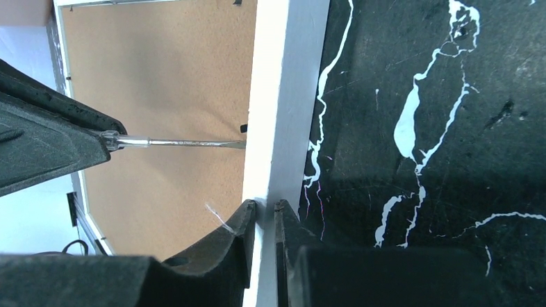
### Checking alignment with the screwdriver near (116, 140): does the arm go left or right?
Left.

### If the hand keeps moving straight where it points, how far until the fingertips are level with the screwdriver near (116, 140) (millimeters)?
The screwdriver near (116, 140) is 25 mm ahead.

